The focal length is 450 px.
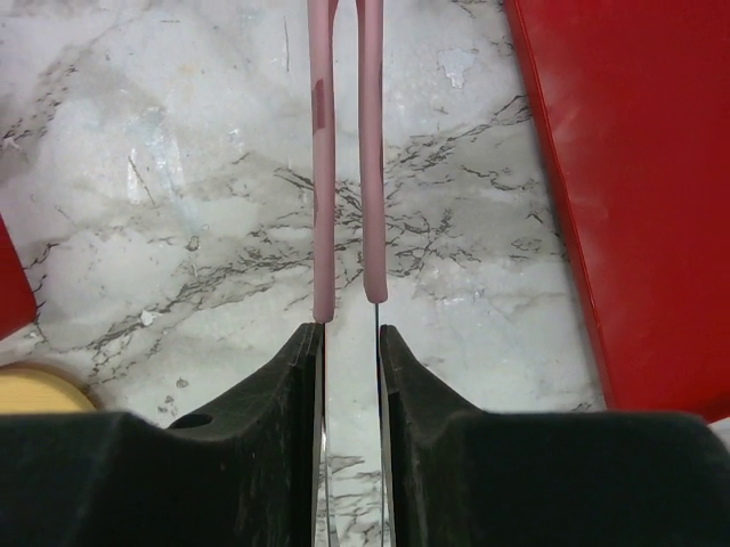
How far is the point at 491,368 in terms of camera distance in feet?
0.74

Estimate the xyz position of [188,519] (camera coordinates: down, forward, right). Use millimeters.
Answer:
(28, 50, -20)

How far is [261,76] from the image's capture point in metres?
0.18

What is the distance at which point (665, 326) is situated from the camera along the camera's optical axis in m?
0.21

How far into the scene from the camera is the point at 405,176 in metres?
0.19

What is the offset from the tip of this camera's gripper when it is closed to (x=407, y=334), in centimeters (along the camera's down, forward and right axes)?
(0.9, 6.8, 2.5)

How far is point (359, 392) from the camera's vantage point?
226mm

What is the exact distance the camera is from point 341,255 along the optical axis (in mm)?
204

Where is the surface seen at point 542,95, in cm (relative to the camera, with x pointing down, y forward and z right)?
(-7.2, 17.6, 6.9)

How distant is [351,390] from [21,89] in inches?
7.62

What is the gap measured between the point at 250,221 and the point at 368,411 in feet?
0.37

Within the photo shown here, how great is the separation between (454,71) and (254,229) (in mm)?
108

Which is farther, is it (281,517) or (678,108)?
(678,108)

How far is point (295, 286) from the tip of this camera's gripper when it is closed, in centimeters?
6.7

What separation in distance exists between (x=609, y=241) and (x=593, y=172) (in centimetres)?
3.2

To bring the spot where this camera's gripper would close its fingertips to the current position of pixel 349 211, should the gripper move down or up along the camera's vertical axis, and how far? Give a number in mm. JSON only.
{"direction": "up", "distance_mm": 48}

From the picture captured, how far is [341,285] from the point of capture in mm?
209

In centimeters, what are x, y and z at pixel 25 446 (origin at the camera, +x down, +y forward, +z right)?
(1.2, 3.2, -2.5)

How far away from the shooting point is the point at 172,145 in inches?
7.38

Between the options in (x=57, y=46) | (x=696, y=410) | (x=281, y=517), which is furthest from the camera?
(x=696, y=410)

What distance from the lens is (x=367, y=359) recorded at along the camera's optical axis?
22.1 centimetres

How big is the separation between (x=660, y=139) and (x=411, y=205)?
108 mm

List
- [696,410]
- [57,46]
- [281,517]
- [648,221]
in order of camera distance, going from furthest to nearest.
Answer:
[696,410] → [648,221] → [57,46] → [281,517]

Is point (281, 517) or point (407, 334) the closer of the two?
point (281, 517)

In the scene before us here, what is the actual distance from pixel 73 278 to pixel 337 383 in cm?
13.3

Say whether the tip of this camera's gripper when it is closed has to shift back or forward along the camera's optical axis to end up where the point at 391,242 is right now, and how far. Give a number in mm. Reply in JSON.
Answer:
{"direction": "forward", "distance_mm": 54}
